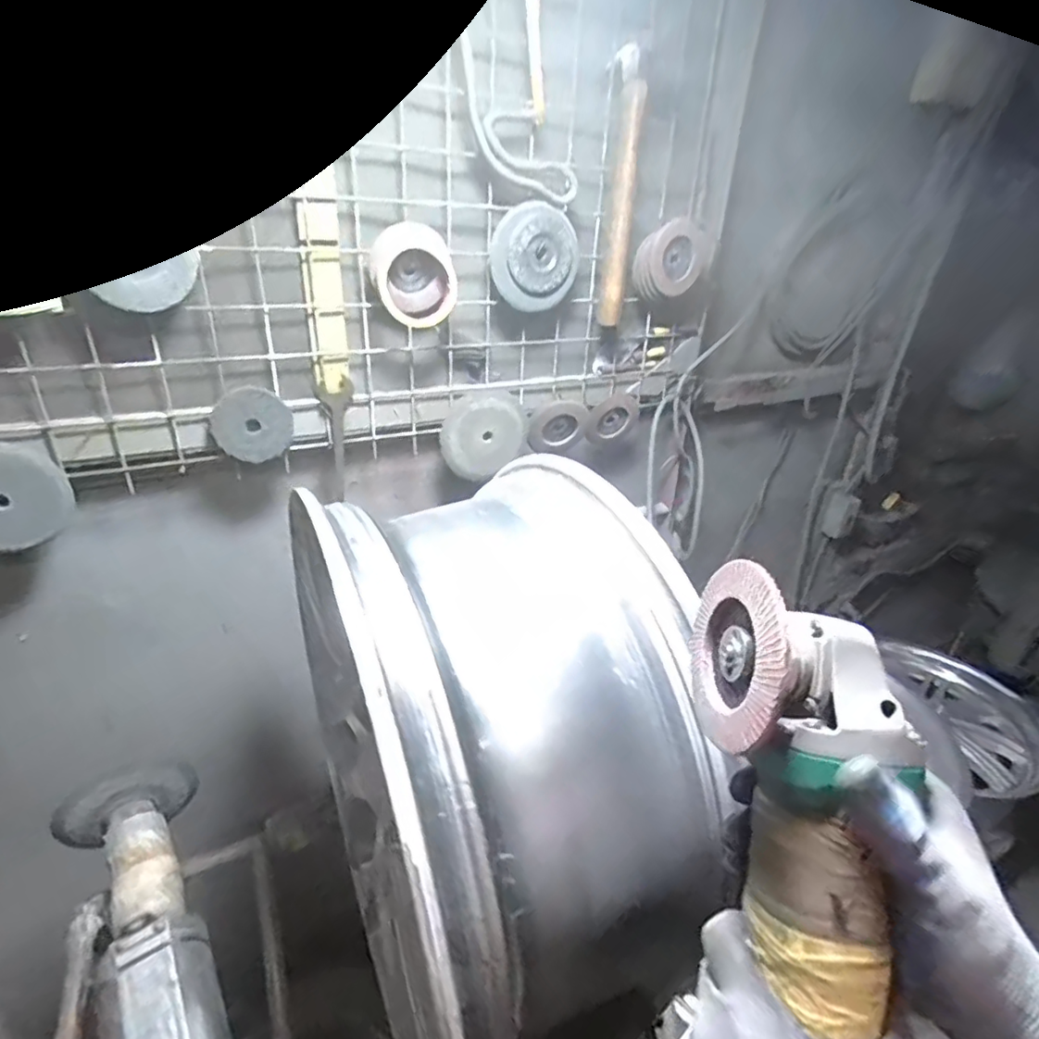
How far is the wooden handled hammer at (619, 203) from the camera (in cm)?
73.7
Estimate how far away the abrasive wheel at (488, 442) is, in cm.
79.8
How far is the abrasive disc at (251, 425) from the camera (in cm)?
65.8
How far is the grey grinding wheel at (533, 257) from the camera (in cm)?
72.1
